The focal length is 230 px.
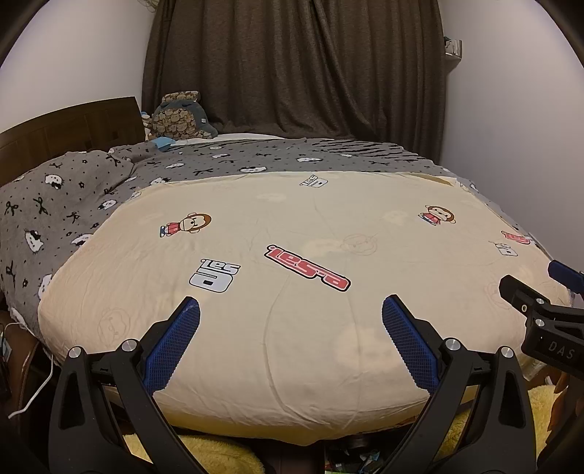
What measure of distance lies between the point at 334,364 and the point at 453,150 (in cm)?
204.7

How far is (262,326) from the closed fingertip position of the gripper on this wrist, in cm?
13.7

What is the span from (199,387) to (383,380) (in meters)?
0.194

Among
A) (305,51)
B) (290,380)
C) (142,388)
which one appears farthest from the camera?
(305,51)

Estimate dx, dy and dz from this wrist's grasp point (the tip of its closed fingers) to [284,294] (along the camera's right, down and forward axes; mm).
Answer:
(-9, 42, 153)

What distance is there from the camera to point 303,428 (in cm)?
17.3

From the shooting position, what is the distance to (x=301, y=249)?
0.368m

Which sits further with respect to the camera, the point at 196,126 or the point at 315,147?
the point at 196,126

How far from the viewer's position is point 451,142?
4.847ft

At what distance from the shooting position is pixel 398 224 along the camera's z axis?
0.434 m

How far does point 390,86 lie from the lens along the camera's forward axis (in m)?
1.378

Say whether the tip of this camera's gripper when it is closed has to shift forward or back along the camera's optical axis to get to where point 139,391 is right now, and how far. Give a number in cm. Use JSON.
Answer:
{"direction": "back", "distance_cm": 8.8}

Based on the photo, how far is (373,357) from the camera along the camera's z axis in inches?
8.06

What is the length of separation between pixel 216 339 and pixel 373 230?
0.332 meters

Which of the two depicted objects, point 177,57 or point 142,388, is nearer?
point 142,388

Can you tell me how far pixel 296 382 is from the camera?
0.630 feet

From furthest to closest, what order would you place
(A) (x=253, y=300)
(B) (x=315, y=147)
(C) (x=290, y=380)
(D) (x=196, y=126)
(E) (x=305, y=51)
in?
1. (D) (x=196, y=126)
2. (E) (x=305, y=51)
3. (B) (x=315, y=147)
4. (A) (x=253, y=300)
5. (C) (x=290, y=380)

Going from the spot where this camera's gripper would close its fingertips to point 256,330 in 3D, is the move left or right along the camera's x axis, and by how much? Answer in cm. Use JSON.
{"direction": "left", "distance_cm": 4.1}

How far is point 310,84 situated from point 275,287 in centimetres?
159.8

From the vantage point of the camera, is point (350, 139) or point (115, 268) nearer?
point (115, 268)

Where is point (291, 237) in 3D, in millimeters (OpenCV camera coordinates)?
(-2, 4, 397)

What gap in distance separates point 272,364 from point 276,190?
45.4 centimetres

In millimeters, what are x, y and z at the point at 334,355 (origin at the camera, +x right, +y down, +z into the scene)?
(44, 127, 211)

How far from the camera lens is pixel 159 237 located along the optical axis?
1.325 feet

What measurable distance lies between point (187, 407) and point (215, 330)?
10.1 centimetres

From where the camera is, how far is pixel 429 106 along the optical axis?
141.1 centimetres

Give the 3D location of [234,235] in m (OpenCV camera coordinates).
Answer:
(-0.107, 0.001, 0.408)
